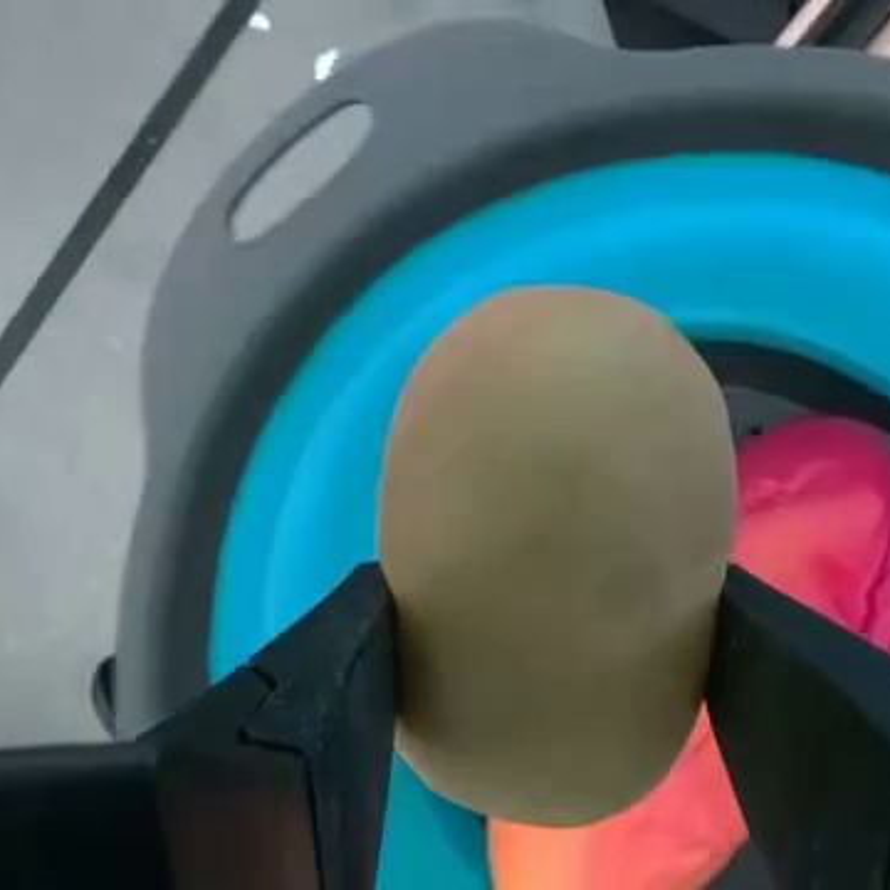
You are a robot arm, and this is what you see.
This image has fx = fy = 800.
**Question:** Could you tell me the width of the olive-brown oval fruit? Give it in cm. Tell me briefly.
**Answer:** Width-wise, the olive-brown oval fruit comes in at 4.2 cm.

**Question:** Please report the distance between the lens and the olive-brown oval fruit. Give it in cm. Tell me briefly.
**Answer:** From the viewpoint of this photo, the olive-brown oval fruit is 8.9 cm away.

**Question:** How long is the olive-brown oval fruit, measured along its longest visible side? Give it in cm. Tell me briefly.
**Answer:** The estimated length of the olive-brown oval fruit is 6.7 cm.

